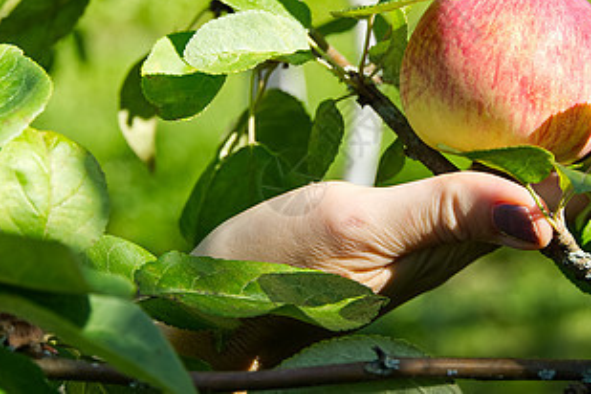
Depth reading at the green leaf at 259,291? No need to be exact. Don't use digits. Answer: forty-seven centimetres
Could you estimate how far the surface at 452,108 is from the camera? No need to be exact. Don't use digits. Answer: fifty-three centimetres
the depth at the apple at 509,67? No need to be exact. Don't use digits. Answer: fifty-three centimetres
How far does the camera sit from the surface at 0,90? No need to be exact. Don't use digits. Answer: forty-six centimetres
100 centimetres — is the surface at 526,81 closer than that to the camera? Reply YES or NO. Answer: YES
How far into the scene is the surface at 404,270, counting from the camera? No need to be exact. Don't use digits. Answer: fifty-five centimetres
how far is the surface at 526,81 from the green leaf at 259,291 in real life
No need to be exact. Don't use digits. Answer: twelve centimetres
